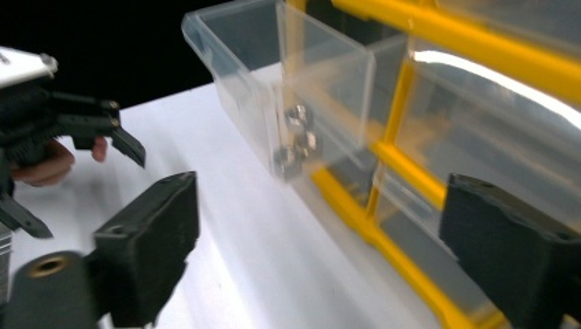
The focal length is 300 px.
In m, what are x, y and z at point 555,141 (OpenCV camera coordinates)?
(0.115, -0.010, 0.127)

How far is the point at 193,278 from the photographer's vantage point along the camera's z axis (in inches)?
10.93

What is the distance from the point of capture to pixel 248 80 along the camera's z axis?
0.497ft

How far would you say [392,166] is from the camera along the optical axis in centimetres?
22.0

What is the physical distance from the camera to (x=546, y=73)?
0.381 feet

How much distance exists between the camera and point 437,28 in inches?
5.82

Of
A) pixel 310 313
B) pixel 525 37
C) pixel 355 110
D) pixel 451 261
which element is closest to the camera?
pixel 525 37

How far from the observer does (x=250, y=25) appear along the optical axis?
24.4cm

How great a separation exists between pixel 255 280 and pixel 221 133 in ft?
0.725

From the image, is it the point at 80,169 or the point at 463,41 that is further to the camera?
the point at 80,169

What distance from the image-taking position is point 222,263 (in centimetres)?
28.7

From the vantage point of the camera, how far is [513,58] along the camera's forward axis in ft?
0.406

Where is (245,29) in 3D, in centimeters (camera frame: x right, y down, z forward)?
(-3.6, -11.2, 24.4)

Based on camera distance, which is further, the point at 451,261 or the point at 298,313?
the point at 298,313

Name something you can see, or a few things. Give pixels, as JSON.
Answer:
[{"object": "clear drawer", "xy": [274, 76]}]

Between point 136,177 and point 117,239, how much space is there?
13.55 inches

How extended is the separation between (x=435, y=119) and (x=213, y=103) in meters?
0.368

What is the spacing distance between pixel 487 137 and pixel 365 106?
6.9cm
